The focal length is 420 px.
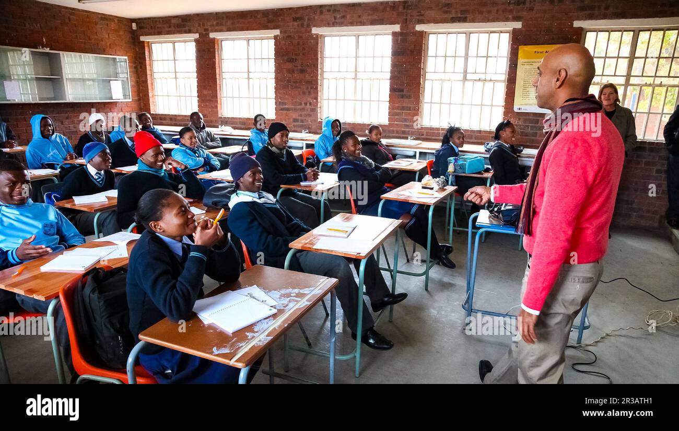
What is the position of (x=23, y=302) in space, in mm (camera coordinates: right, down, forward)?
(-1572, 434, 2100)

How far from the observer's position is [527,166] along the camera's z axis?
19.0 ft

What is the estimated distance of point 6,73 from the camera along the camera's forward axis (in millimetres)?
6816

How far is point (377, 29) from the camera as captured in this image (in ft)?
23.0

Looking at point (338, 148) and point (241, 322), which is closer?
point (241, 322)

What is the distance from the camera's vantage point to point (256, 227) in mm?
2574

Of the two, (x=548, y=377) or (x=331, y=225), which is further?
(x=331, y=225)

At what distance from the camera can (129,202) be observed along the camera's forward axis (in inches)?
130

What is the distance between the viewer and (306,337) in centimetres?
265

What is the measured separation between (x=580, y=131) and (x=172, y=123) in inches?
356

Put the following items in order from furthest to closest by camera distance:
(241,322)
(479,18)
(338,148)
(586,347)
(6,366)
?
(479,18) → (338,148) → (586,347) → (6,366) → (241,322)

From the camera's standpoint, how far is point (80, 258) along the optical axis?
2.18m

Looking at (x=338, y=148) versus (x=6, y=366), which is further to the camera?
(x=338, y=148)

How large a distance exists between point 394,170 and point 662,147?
361 cm

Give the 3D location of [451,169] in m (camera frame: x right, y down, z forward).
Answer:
(1.30, -0.54, 4.88)

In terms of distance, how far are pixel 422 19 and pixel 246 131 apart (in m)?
3.76

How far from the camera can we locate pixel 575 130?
142 cm

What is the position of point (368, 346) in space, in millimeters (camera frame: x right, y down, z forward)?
(186, 839, 2699)

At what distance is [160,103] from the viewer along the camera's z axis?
366 inches

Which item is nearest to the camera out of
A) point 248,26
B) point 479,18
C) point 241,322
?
point 241,322

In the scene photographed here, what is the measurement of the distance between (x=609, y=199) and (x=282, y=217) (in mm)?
1923

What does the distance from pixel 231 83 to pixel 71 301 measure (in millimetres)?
7558

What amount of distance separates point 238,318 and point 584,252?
1.29 m
